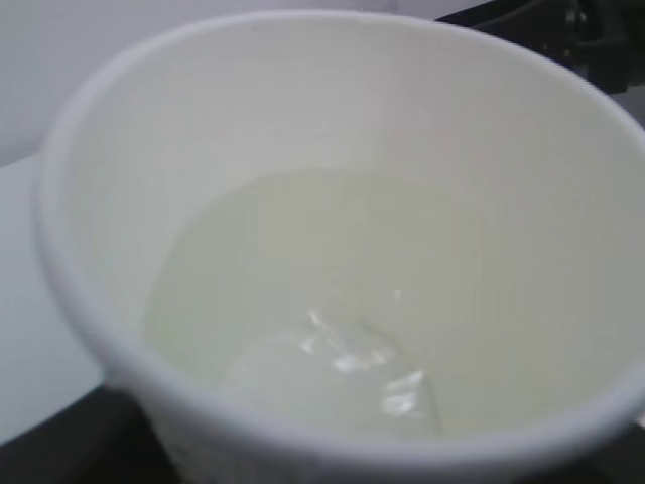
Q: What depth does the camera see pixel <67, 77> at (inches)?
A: About 16.6in
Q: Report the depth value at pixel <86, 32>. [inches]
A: About 16.5in
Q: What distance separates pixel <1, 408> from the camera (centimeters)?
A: About 22.1cm
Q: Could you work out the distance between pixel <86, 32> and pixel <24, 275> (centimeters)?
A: About 23.2cm
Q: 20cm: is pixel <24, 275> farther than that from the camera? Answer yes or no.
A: Yes
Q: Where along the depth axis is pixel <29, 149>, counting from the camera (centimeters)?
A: About 41.9cm
